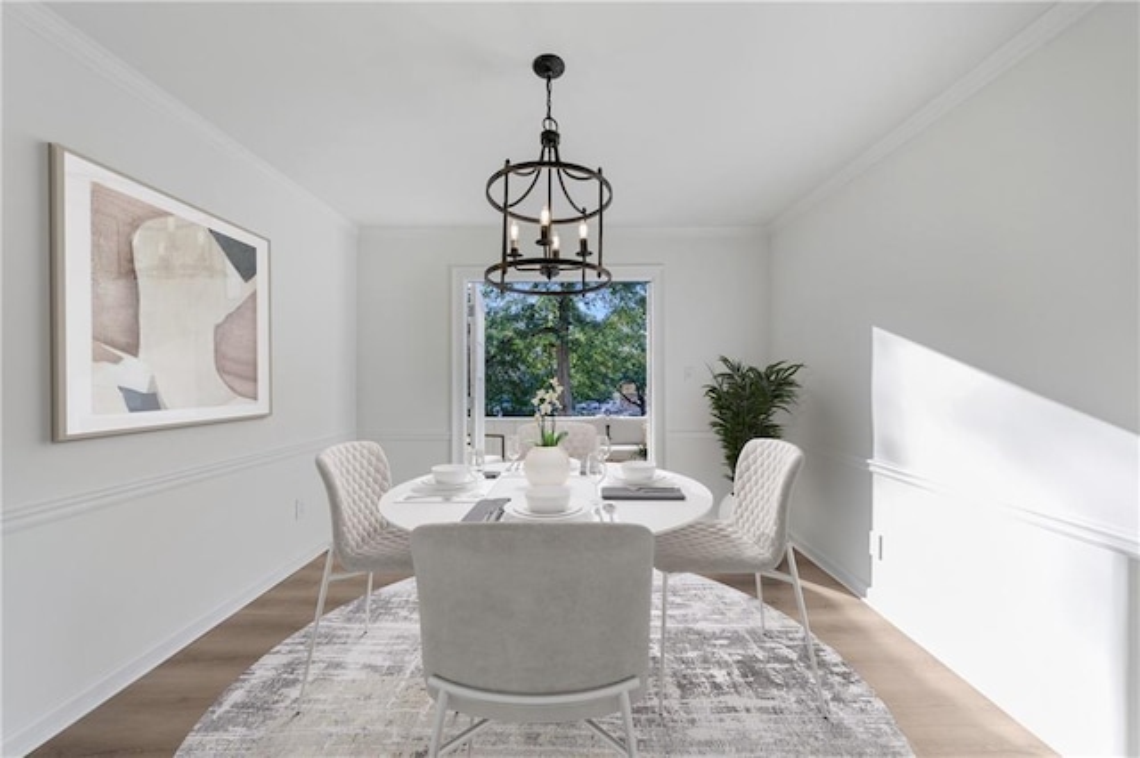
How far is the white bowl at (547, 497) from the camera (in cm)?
165.2
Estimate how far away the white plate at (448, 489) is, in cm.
201.8
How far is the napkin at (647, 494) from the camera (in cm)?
195.8
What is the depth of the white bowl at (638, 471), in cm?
217.0
